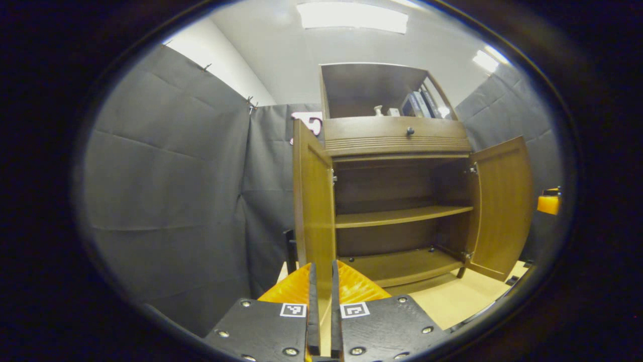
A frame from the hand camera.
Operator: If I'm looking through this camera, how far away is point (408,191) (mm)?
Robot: 784mm
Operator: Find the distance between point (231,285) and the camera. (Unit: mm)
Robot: 670mm
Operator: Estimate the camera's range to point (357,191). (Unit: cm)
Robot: 81.8cm
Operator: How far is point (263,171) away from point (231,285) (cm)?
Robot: 91.6cm
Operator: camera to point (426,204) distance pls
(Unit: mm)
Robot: 761mm
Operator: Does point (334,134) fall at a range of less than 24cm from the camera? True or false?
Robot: False
